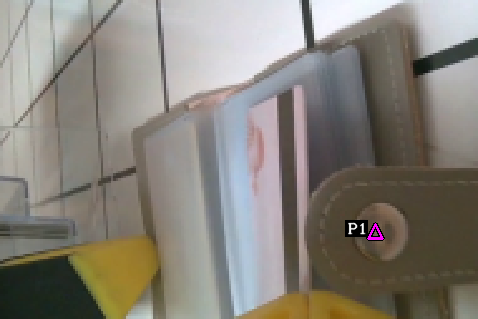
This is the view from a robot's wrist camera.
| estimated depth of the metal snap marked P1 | 81 millimeters. |
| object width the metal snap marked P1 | 11 millimeters. |
